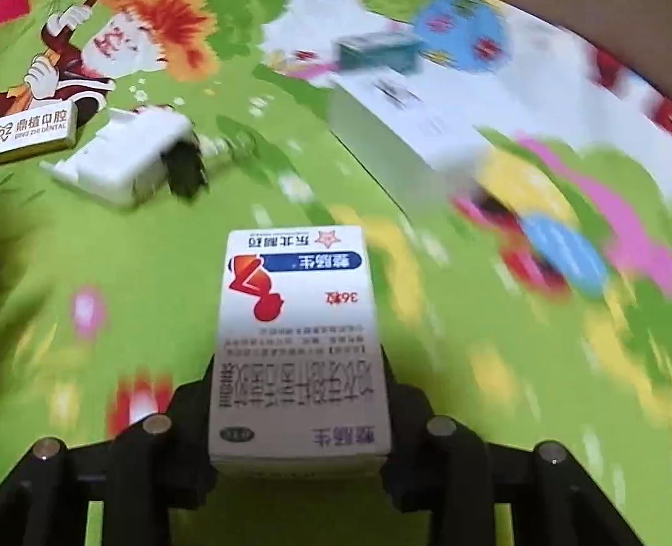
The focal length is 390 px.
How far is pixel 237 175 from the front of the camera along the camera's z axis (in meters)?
0.187

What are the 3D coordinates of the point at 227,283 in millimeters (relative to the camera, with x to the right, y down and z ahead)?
(-28, 3, 97)

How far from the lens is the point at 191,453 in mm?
71

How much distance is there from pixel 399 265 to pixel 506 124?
16.8cm

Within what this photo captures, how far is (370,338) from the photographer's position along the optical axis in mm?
92

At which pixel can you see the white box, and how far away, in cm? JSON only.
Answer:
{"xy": [127, 163], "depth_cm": 15.4}

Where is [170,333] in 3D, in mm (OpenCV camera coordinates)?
(-60, 23, 131)

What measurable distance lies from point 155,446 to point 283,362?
35 millimetres

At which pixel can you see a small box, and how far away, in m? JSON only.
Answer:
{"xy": [380, 49], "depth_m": 0.245}

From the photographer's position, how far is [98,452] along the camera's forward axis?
0.068 meters

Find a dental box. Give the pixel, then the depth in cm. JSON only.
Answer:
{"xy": [27, 137], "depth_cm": 17.8}

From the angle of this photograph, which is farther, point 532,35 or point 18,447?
point 532,35

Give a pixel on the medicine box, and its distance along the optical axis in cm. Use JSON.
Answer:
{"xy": [299, 345], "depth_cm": 8.9}

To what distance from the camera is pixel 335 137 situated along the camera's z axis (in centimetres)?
21.4

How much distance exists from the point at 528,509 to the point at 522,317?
0.098 m

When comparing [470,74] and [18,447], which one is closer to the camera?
[18,447]

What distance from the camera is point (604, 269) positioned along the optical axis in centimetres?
16.8

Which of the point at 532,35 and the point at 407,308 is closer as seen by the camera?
the point at 407,308

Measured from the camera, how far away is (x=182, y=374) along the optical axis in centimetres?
12.2

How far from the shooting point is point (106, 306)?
0.440ft

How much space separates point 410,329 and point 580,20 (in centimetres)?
28.6

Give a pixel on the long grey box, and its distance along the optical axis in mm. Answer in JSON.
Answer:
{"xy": [395, 138], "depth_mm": 162}

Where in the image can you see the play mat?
(4, 468)
